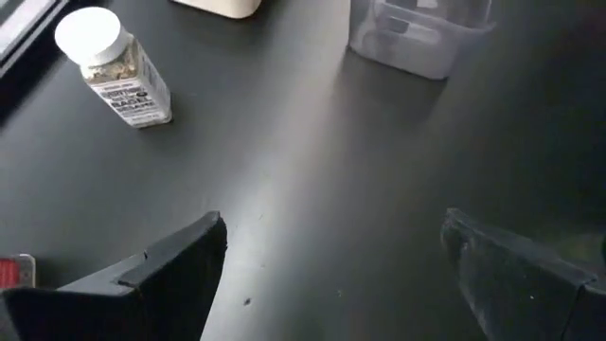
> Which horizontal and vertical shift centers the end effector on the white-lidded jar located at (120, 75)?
17.5cm to the left; 4.5cm up
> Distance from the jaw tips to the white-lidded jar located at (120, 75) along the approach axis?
18.7cm
